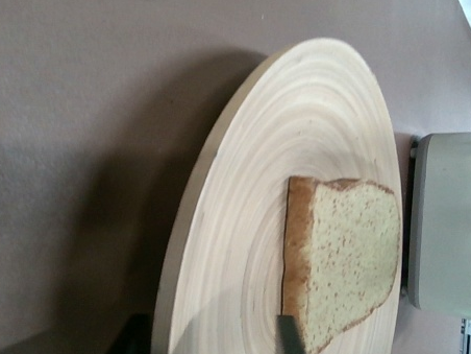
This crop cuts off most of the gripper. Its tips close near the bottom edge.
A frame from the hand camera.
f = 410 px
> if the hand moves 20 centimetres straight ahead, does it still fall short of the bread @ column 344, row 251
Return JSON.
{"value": false}
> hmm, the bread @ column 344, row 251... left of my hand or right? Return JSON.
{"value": "right"}
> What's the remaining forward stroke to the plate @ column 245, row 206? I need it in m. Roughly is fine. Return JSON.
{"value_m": 0.05}
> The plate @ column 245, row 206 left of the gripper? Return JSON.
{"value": false}
